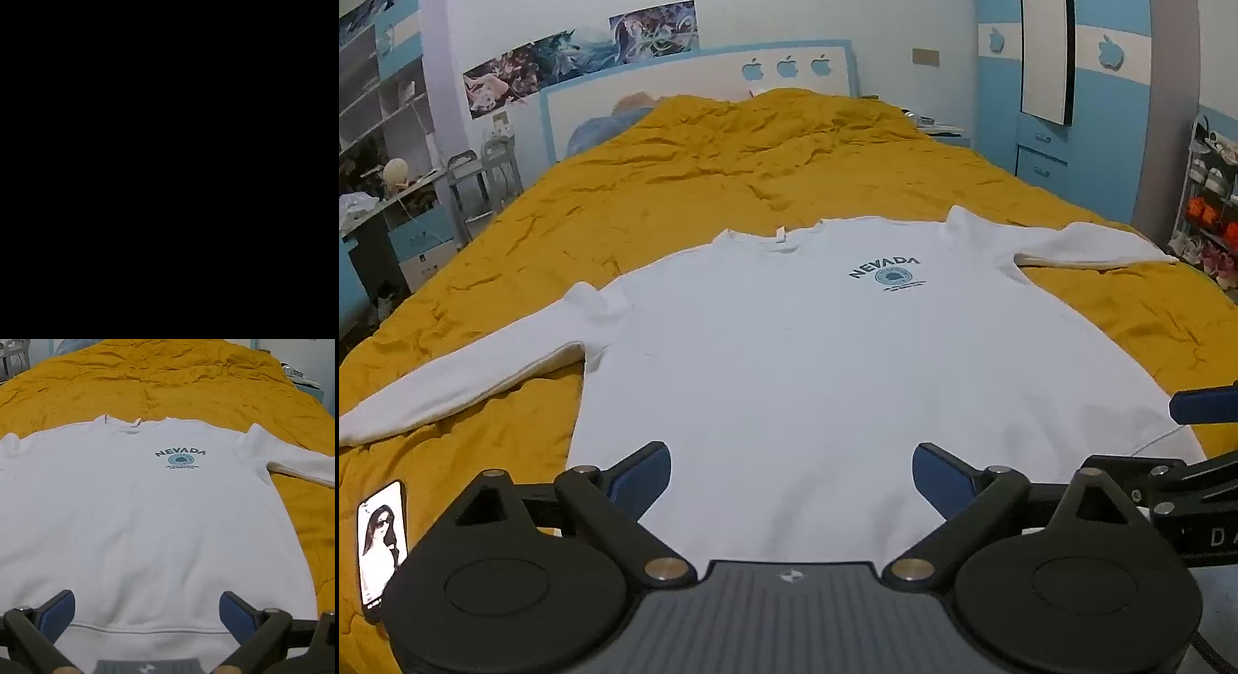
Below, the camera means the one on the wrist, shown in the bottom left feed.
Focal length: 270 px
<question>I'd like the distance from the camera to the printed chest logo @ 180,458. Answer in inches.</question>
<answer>19.9in</answer>
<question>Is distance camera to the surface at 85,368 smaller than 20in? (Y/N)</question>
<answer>N</answer>
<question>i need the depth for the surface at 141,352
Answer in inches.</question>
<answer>55.3in</answer>
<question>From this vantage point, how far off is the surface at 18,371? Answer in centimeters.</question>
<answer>174.8cm</answer>
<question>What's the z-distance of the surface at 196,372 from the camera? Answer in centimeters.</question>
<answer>112.8cm</answer>
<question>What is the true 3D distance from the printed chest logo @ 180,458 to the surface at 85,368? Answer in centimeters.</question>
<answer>108.1cm</answer>
